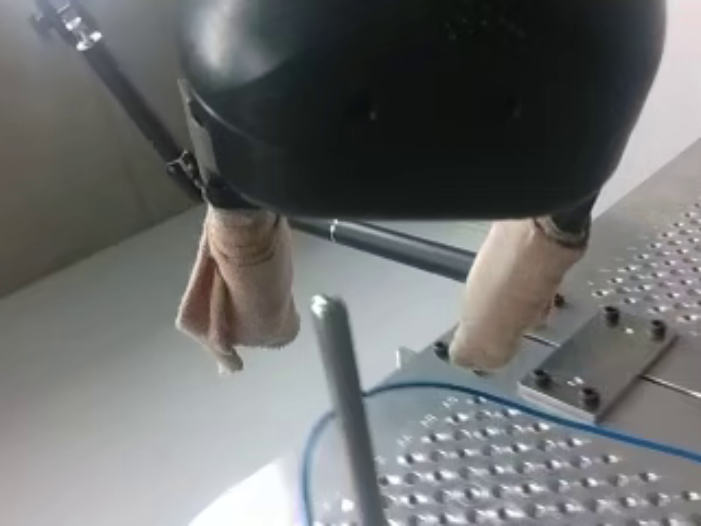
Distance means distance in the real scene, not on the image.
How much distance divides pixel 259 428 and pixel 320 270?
2.262ft

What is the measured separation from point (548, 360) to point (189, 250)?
80.24 inches

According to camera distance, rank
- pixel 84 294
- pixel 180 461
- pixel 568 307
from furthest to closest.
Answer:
pixel 84 294, pixel 180 461, pixel 568 307

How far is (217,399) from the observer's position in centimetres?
154.7

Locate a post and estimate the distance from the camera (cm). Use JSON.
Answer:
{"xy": [345, 406], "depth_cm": 22.3}

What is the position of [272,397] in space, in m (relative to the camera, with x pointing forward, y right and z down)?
(1.527, -0.180, 0.312)

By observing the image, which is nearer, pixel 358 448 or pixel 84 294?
pixel 358 448

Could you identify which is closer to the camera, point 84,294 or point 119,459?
point 119,459

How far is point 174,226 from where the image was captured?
2.545 m

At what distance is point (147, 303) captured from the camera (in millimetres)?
2033

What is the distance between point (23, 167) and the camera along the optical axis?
2281mm

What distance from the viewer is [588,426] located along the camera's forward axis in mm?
358

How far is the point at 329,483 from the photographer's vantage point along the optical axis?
352 mm

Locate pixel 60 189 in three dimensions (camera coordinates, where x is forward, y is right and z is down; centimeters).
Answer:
(238.2, -103.5, -26.1)

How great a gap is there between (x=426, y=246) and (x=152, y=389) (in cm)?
118.3

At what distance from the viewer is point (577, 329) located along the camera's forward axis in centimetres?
43.5

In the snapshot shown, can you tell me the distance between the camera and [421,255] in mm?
638

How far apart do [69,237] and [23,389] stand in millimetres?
846
